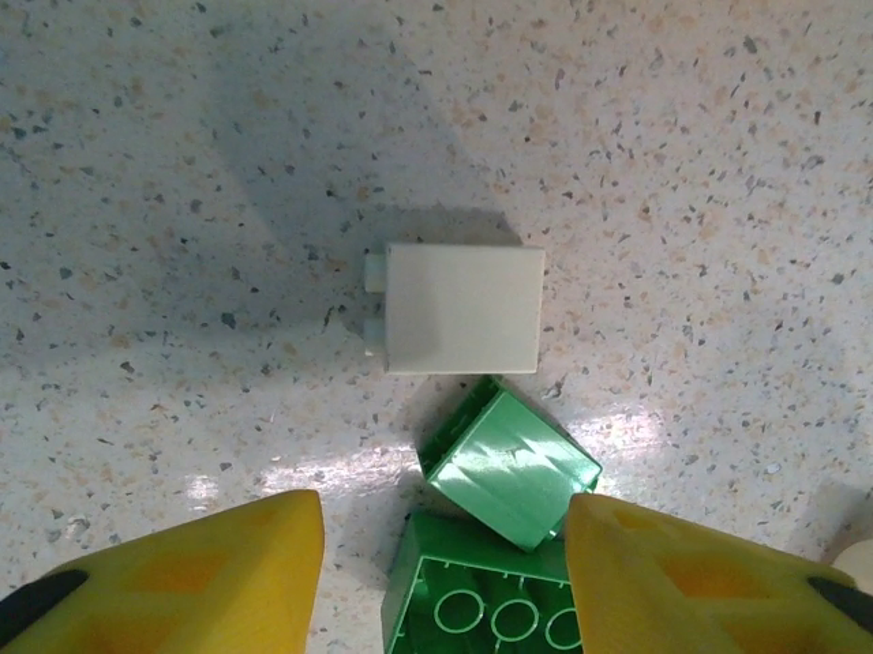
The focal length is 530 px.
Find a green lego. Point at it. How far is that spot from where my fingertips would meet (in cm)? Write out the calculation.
Where the fingertips would meet: pixel (443, 521), depth ≈ 9.3 cm
Green lego: pixel (508, 466), depth ≈ 13.8 cm
Forward = object depth − fingertip depth = 13.8 − 9.3 = 4.5 cm
Right of the fingertips ≈ 1.7 cm
Down from the fingertips ≈ 0.2 cm
Distance = √(forward² + right² + down²) = √(4.5² + 1.7² + 0.2²) = 4.8 cm
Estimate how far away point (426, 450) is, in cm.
14.9
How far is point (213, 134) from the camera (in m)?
0.126
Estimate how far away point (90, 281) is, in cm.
12.8
